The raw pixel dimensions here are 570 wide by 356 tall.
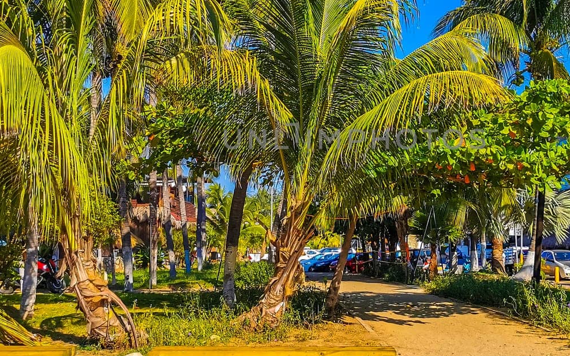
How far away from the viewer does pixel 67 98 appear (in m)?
8.72

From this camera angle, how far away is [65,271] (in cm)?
1000

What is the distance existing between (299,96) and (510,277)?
1390cm

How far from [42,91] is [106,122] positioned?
63.6 inches

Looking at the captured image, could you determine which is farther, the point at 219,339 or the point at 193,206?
the point at 193,206

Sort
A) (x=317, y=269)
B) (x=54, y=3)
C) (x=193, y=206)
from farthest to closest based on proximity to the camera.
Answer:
(x=193, y=206) > (x=317, y=269) > (x=54, y=3)

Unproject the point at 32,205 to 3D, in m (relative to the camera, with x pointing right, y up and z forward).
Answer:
(-2.91, -0.31, 8.25)

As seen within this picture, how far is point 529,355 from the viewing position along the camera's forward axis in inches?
379

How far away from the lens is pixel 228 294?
41.7ft

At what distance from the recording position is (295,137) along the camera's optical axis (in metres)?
10.2

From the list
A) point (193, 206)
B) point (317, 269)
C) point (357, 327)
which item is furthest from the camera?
point (193, 206)

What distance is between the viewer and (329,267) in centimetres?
4090

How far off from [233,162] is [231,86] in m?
1.82

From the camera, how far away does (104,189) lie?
32.3 ft

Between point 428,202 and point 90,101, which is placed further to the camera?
point 428,202

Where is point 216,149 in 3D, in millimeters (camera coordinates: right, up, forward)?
(-1094, 467, 11133)

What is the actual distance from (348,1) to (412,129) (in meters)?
2.21

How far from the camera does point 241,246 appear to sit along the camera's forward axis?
45.9 metres

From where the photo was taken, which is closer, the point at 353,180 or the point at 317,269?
the point at 353,180

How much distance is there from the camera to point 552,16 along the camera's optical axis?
53.4 feet

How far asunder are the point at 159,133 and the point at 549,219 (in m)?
19.3

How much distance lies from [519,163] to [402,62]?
7.53ft

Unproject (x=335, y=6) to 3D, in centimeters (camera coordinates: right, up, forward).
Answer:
(75, 255, 995)
